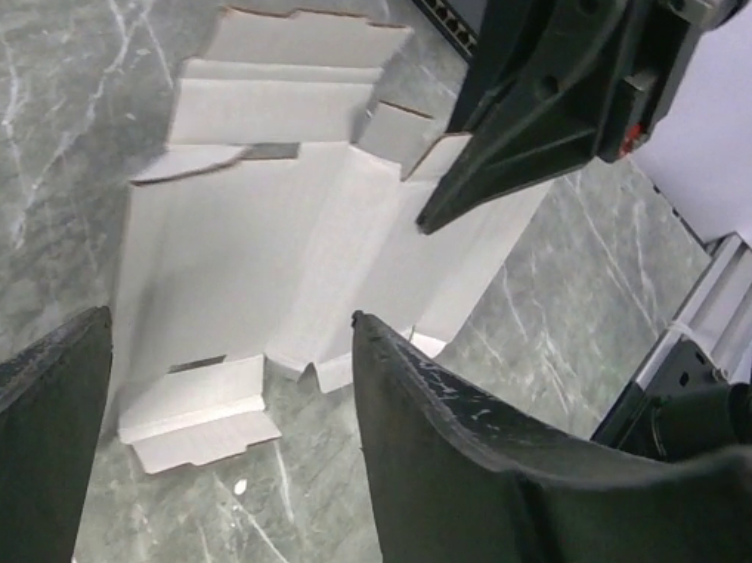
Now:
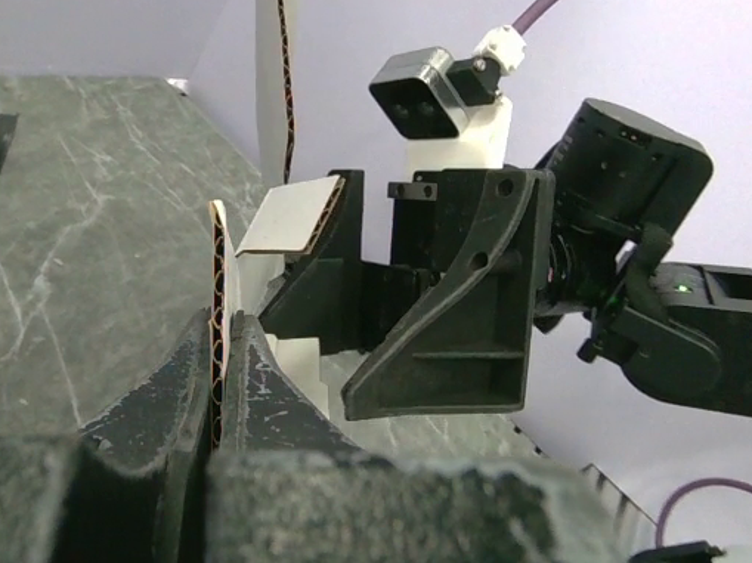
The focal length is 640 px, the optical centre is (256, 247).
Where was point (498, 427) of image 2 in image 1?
[636, 184]
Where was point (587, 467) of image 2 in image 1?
[727, 235]
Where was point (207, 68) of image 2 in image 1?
out of view
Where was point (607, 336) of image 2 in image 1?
moved
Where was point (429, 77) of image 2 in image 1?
moved
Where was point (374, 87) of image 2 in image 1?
moved
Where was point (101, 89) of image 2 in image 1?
out of view
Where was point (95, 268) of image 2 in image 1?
out of view
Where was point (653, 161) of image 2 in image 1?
moved
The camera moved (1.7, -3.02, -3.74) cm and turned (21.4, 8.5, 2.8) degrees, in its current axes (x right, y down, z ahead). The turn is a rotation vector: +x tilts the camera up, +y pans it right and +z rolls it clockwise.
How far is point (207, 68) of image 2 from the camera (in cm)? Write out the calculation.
In image 1: out of view, so can't triangulate
Depth: about 90.1 cm
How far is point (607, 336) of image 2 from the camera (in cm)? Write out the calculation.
In image 1: it moved, so can't triangulate
Depth: about 33.3 cm
